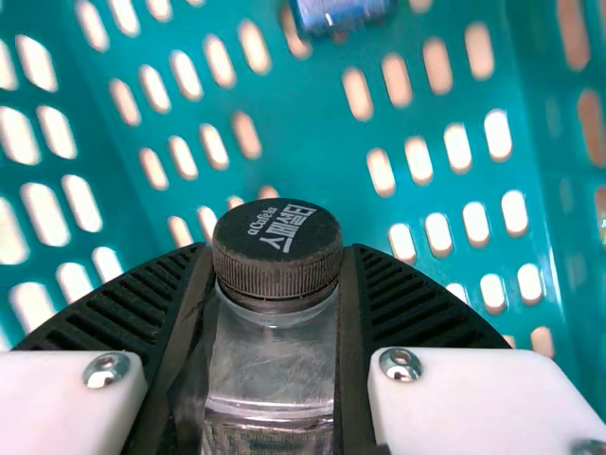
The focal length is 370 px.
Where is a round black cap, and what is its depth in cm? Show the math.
Pixel: (276, 246)
Edges: (213, 255), (341, 255)
Size in pixels = 341 - 213 = 128 px
Actual size ≈ 3.7 cm
Distance from the camera = focal length * actual size / size in pixels = 370 * 3.7 / 128 = 10.7 cm
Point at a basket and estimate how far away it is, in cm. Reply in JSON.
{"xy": [442, 127], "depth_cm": 16.7}
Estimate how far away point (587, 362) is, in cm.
17.6
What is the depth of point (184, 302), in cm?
9.3
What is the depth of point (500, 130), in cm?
16.4
